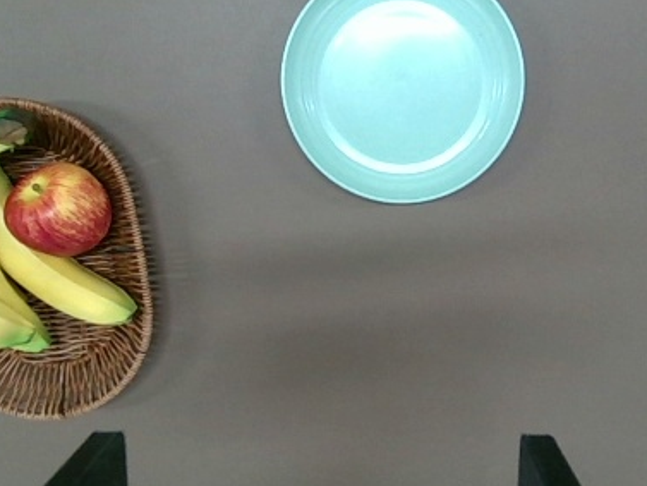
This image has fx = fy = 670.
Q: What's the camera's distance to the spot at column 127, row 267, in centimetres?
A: Maybe 59.7 cm.
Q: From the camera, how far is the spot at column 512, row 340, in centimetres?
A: Roughly 59.6 cm from the viewpoint.
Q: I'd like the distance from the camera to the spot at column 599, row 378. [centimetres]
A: 59.7 cm or so.
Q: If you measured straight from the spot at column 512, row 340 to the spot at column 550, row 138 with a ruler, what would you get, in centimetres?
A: 18.4 cm
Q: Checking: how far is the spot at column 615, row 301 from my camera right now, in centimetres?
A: Somewhere near 58.1 cm.
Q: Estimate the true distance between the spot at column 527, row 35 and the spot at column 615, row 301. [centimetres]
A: Straight line: 24.7 cm.
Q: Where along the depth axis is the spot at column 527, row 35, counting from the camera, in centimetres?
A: I'd estimate 53.8 cm.
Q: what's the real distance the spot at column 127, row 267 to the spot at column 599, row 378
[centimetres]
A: Close to 43.4 cm.
